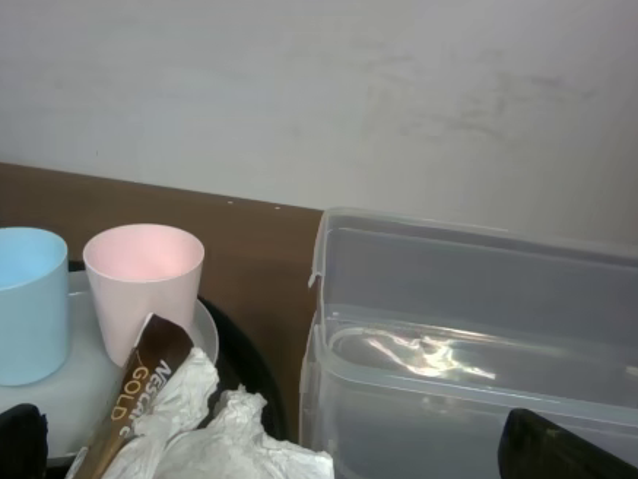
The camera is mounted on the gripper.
Would tapping the napkin at (202,456) from the right move it closer to the middle of the image? Answer in JSON.
Answer: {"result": "no"}
To move the napkin at (202,456) to the centre of the picture, should it be slid left or right? Answer in JSON.
Answer: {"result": "right"}
